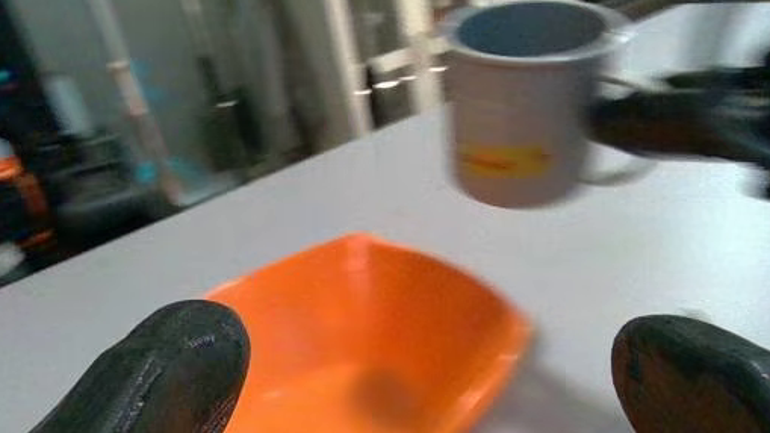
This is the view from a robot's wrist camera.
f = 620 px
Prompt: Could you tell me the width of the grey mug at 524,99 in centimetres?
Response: 6.6cm

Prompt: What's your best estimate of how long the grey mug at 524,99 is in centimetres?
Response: 10.3cm

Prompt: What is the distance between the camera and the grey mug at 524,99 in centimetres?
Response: 26.5cm

